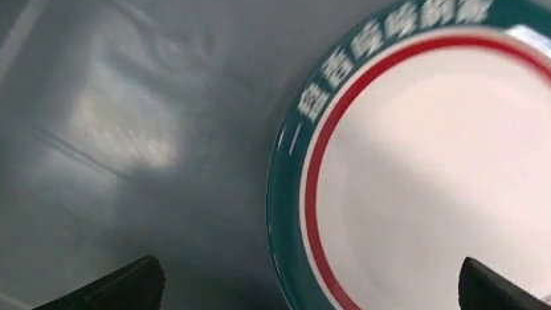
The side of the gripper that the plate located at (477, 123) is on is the right.
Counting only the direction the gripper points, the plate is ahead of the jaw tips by 11.1 centimeters.
